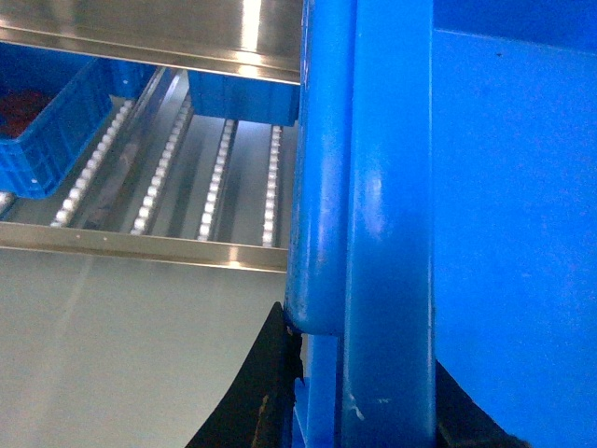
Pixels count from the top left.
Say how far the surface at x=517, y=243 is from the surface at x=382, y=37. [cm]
20.8

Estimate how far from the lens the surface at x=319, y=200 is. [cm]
7.1

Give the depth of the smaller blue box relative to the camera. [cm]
82.7

